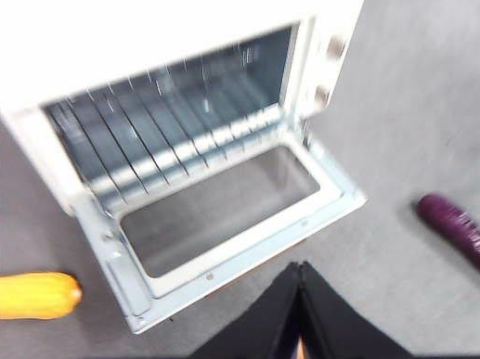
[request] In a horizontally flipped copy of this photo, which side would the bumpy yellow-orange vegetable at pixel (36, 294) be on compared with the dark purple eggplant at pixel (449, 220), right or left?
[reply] right
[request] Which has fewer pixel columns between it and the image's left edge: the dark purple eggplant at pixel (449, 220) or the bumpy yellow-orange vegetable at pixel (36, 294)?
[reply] the bumpy yellow-orange vegetable
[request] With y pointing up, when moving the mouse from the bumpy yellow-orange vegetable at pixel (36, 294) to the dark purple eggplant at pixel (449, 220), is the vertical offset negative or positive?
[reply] positive
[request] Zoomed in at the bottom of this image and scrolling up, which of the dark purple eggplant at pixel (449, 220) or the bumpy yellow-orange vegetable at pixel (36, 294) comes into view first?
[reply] the bumpy yellow-orange vegetable
